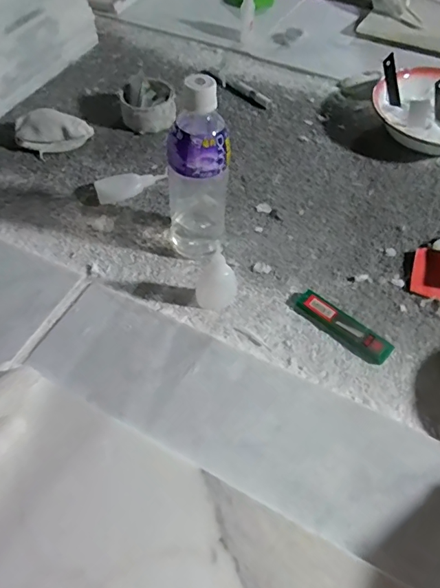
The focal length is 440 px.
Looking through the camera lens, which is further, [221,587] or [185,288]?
[185,288]

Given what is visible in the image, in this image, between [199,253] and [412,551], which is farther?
[199,253]

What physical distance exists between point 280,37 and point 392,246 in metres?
0.507

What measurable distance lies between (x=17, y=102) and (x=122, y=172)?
10.03 inches

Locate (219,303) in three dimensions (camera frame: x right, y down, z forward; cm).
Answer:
(0.0, 1.0, 49.4)

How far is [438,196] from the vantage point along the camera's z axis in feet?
2.038

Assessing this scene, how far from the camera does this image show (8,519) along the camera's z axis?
1.182 ft

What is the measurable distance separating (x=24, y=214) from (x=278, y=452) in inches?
17.26

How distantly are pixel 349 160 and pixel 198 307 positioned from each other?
1.122 ft

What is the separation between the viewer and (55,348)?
0.465 m

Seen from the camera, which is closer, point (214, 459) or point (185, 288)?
point (214, 459)

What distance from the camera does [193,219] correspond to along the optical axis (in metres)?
0.531

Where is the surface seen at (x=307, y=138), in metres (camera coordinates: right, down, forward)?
(0.135, -0.239, 0.685)

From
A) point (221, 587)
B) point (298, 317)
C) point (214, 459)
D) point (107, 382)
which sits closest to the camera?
point (221, 587)

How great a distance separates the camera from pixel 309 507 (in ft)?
1.255

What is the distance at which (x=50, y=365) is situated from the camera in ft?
1.475

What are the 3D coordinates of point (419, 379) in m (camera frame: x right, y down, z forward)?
(0.208, 0.089, 0.462)

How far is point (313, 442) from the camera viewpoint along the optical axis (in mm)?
414

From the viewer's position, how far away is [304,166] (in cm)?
65.2

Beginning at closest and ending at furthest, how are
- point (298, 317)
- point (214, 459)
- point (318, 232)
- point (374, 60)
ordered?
point (214, 459), point (298, 317), point (318, 232), point (374, 60)

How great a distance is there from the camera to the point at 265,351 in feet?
1.556

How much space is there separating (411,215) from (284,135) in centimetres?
23.0

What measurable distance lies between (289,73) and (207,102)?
0.455 metres
